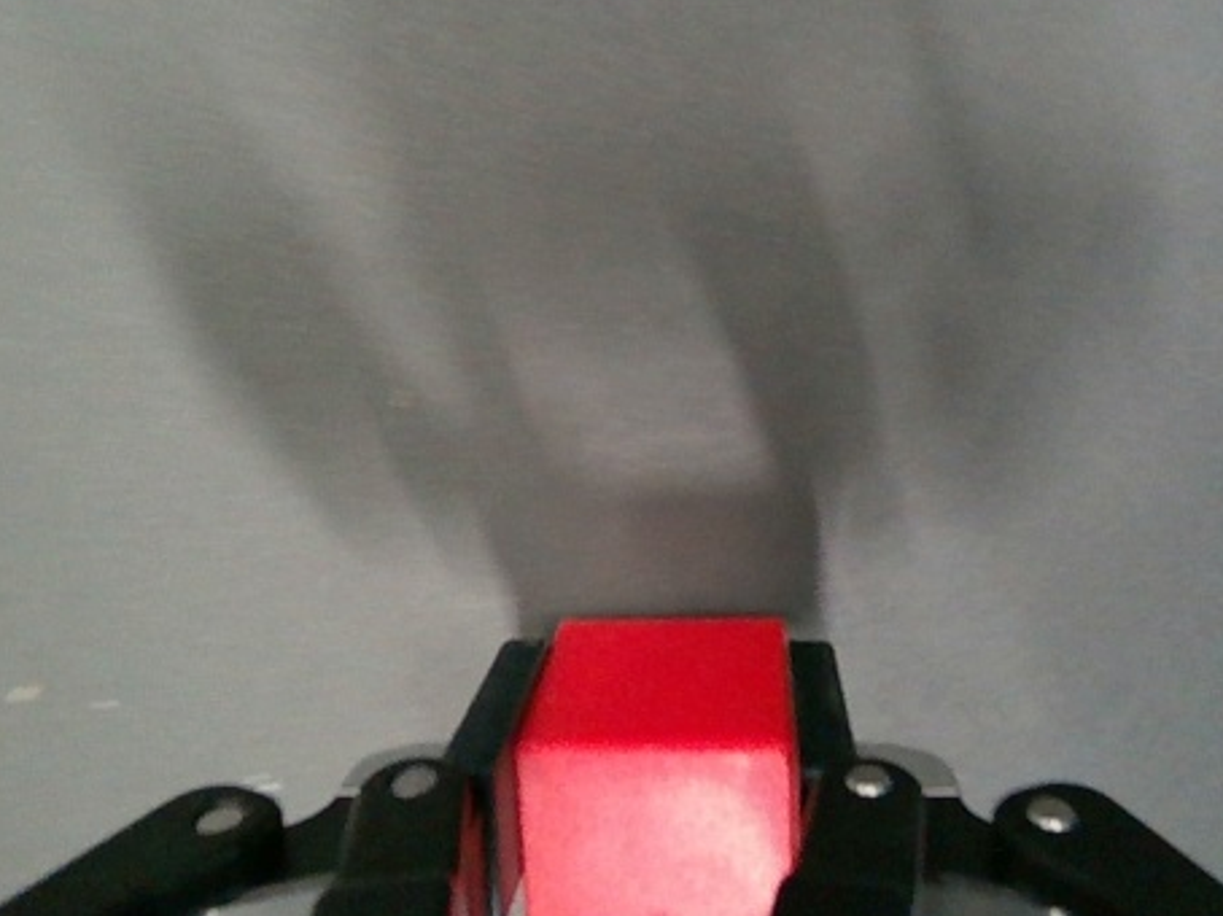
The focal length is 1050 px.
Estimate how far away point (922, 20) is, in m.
0.140
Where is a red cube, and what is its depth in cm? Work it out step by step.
Pixel: (655, 750)
Endpoints: (518, 801), (798, 801)
Span in the image = 798 - 518 = 280 px
Real span: about 3.3 cm
Depth = focal length * real span / span in the image = 1050 * 3.3 / 280 = 12.4 cm
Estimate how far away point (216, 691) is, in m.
0.162
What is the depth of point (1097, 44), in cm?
14.3
